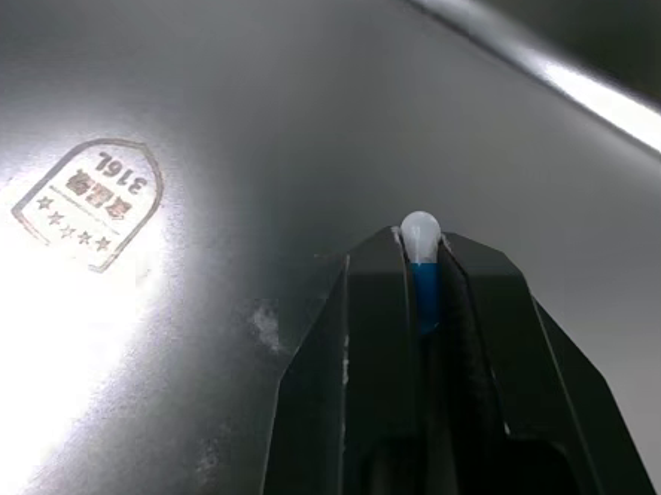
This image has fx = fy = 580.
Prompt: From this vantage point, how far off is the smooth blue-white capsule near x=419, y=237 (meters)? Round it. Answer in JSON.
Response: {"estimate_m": 0.10}

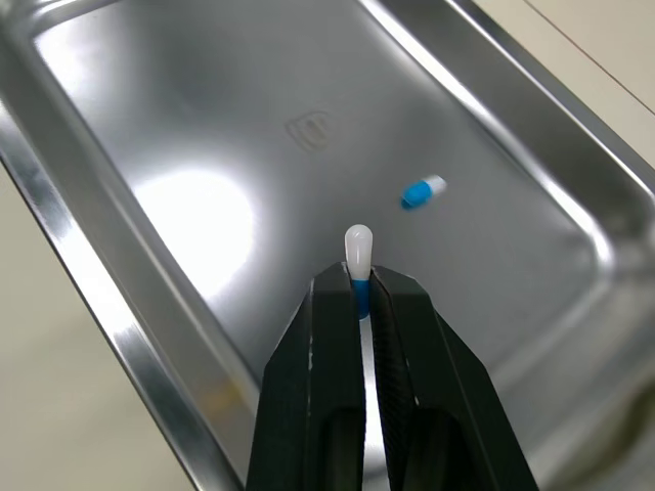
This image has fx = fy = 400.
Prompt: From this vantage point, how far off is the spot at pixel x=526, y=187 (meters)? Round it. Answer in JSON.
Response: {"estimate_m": 0.20}

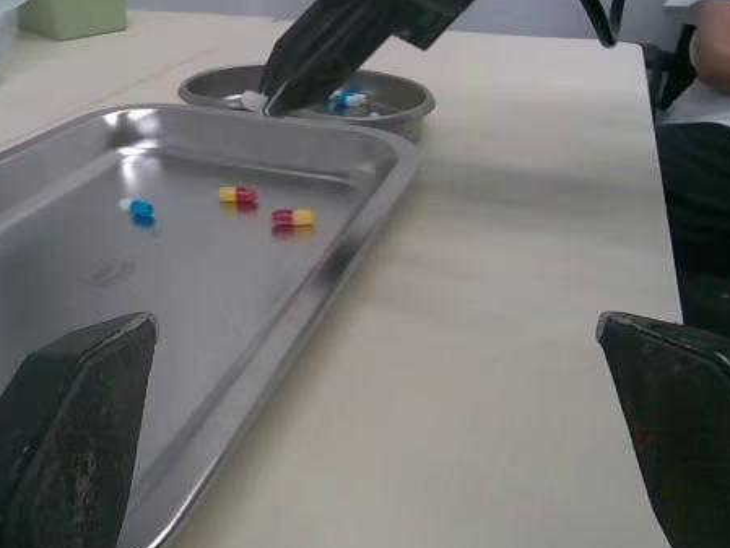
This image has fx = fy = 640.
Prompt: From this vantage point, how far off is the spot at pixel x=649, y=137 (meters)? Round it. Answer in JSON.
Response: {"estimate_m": 0.42}

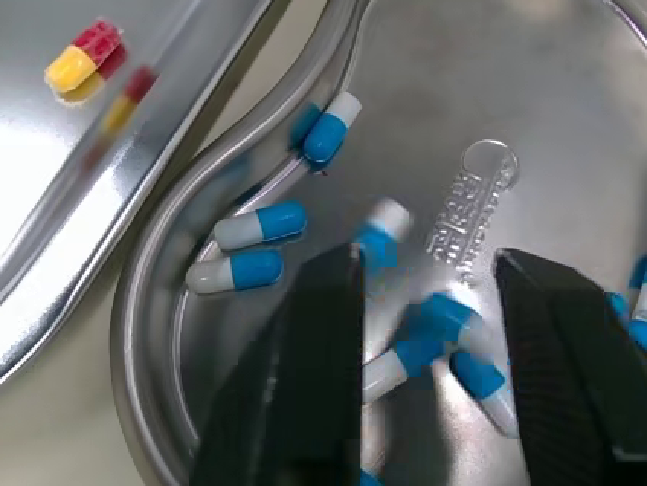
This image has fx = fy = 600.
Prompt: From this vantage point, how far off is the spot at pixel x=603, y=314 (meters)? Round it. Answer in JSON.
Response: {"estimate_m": 0.07}

